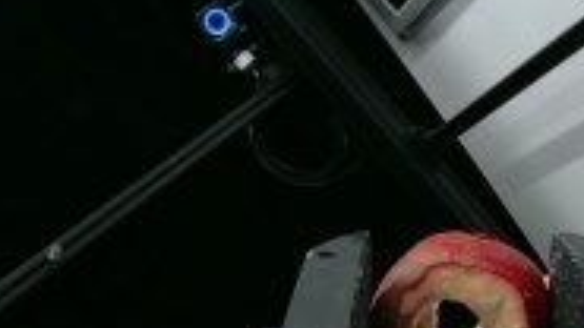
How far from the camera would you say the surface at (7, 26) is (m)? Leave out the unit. 1.31
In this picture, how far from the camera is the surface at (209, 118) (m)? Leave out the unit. 1.42
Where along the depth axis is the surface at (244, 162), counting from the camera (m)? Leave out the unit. 1.42
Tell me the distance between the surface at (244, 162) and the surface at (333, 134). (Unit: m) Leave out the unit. 0.21
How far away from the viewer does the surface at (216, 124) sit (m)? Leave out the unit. 1.41
